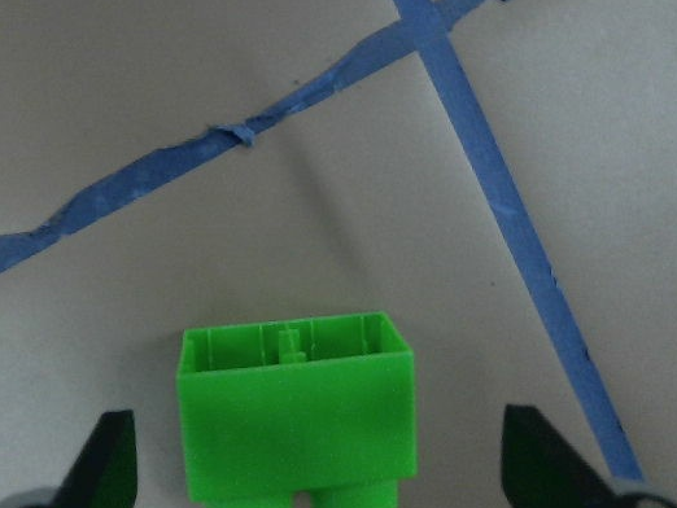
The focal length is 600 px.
left-right and up-down from the gripper axis to the green block: 4 mm left, 6 mm up
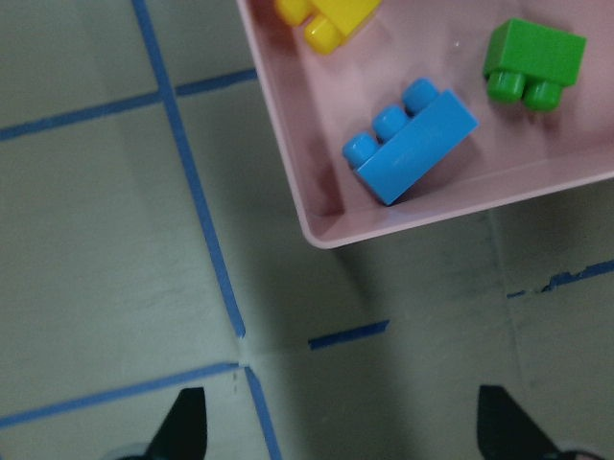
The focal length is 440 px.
left-right and up-down from the gripper axis to the green block: 156 mm right, 167 mm up
